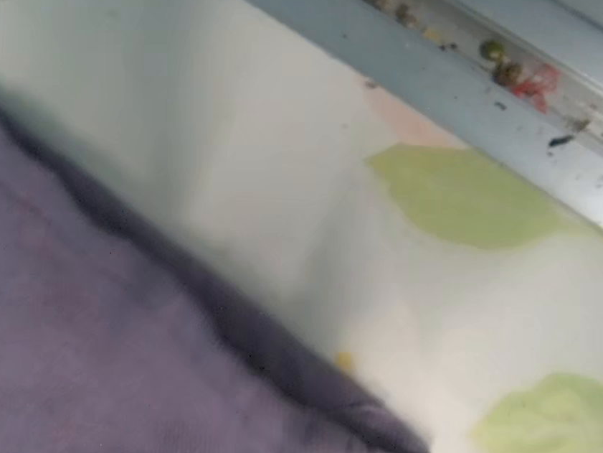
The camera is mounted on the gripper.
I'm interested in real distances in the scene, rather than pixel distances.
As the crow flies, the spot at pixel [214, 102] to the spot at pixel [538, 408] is 103 millimeters.
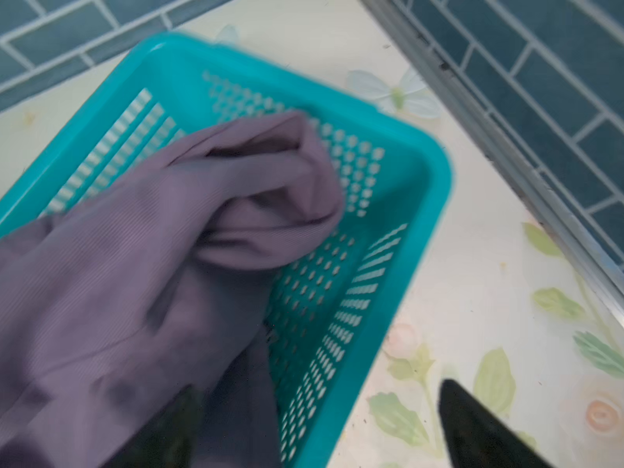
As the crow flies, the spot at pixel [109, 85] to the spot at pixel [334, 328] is 243 millimeters.
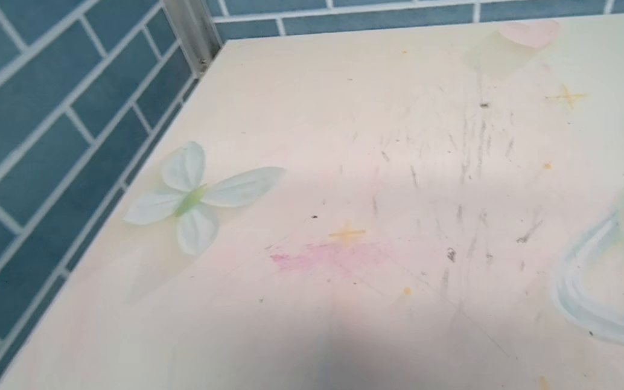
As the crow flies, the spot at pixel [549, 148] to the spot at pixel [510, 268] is 93 millimeters.
